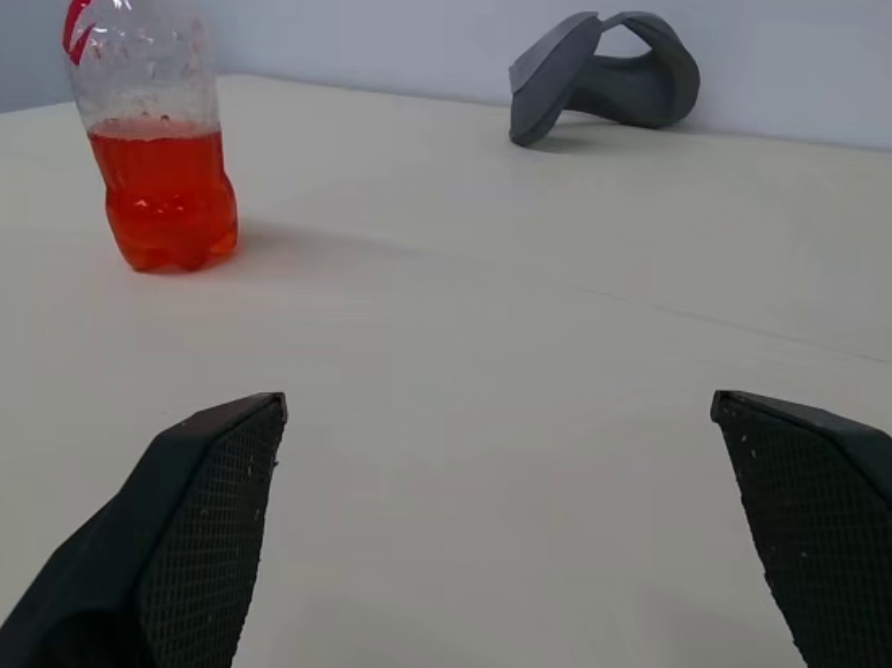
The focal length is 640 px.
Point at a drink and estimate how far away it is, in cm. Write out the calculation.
Position in the image: (169, 188)
Edges: (151, 119), (183, 269)
Span in pixels = √((183 - 151)² + (269 - 119)²) = 153 px
Actual span ≈ 7.1 cm
Distance from the camera = focal length · actual span / span in pixels = 640 · 7.1 / 153 = 29.7 cm
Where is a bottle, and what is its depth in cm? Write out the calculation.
Position in the image: (132, 39)
Edges: (86, 128), (215, 100)
Span in pixels = √((215 - 86)² + (128 - 100)²) = 132 px
Actual span ≈ 5.7 cm
Distance from the camera = focal length · actual span / span in pixels = 640 · 5.7 / 132 = 27.6 cm
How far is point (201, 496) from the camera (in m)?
0.07
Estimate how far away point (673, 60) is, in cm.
53.7
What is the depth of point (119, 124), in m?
0.27
